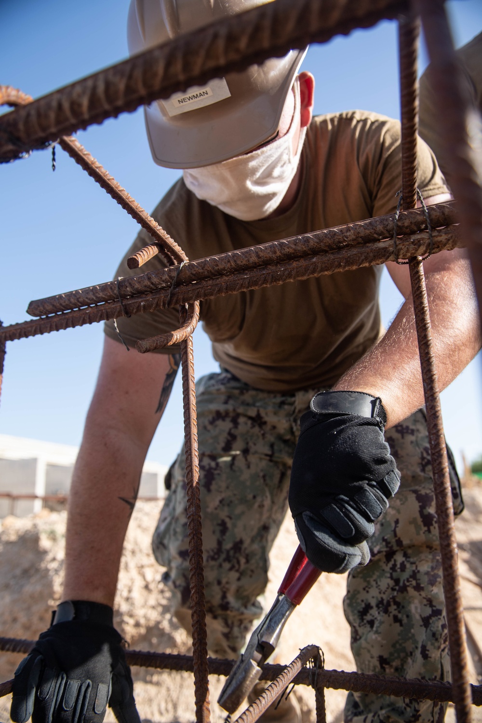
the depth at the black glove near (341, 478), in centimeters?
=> 57.1
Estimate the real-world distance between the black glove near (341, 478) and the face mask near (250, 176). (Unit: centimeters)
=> 43.1
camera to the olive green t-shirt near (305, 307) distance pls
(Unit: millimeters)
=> 960
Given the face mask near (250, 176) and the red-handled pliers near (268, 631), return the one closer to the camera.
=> red-handled pliers
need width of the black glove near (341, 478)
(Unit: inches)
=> 3.6
